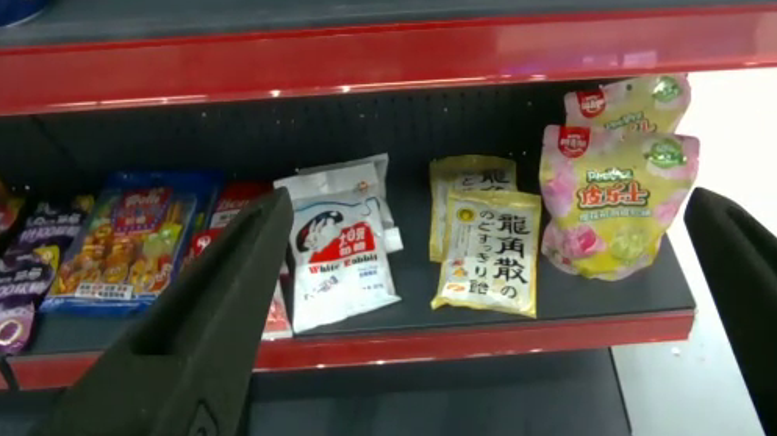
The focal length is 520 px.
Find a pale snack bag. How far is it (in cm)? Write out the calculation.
Pixel: (491, 218)
Opposite edges: (445, 247), (537, 256)
Apparent span = √((537 − 445)² + (256 − 247)²) = 92 px
True span ≈ 12.3 cm
Distance = focal length × true span / apparent span = 520 × 12.3 / 92 = 69.5 cm
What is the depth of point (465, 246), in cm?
69.1
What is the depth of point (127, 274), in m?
0.674
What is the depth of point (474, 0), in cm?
31.7
